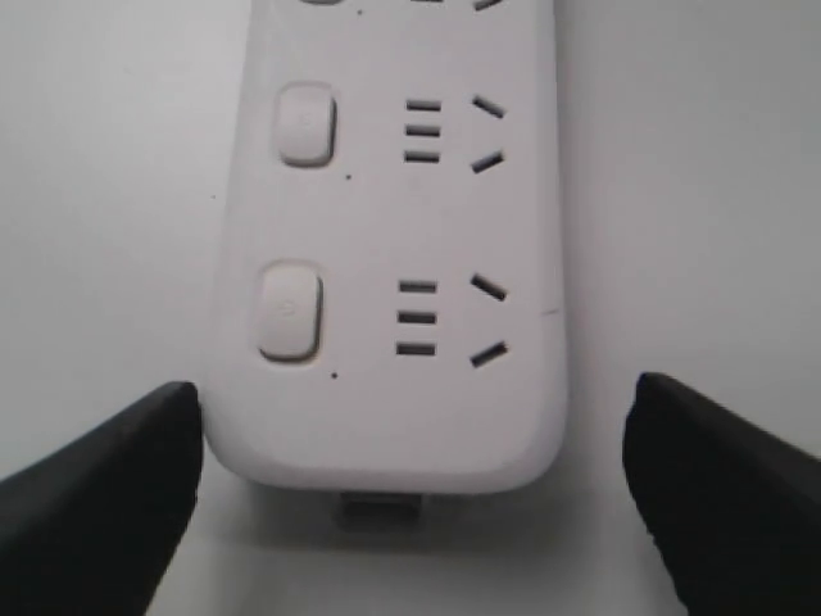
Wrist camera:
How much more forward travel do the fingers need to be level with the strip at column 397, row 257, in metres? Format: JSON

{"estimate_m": 0.021}

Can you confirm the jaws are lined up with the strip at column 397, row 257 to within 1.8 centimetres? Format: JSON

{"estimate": false}

